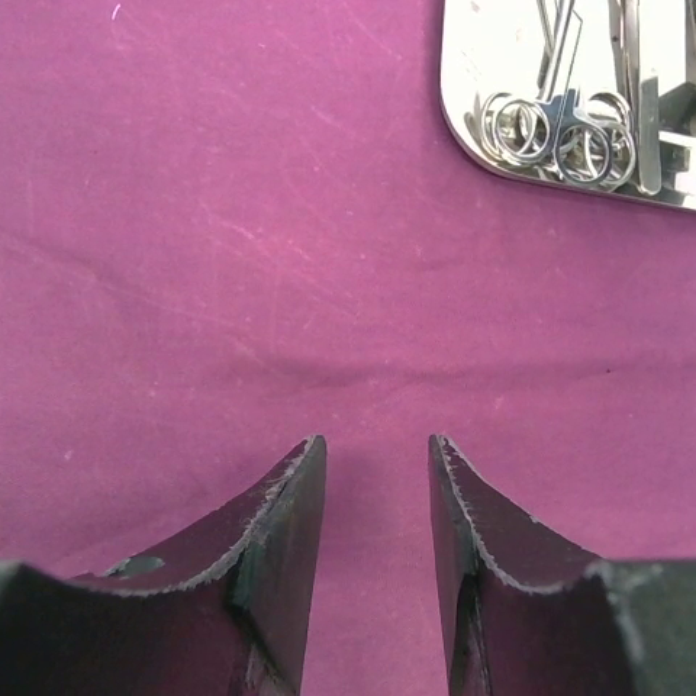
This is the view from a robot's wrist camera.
| the cloth at (224, 245) approach depth from the gripper tips | 81 millimeters |
| left/right shift for the cloth at (224, 245) | 57 millimeters to the left |
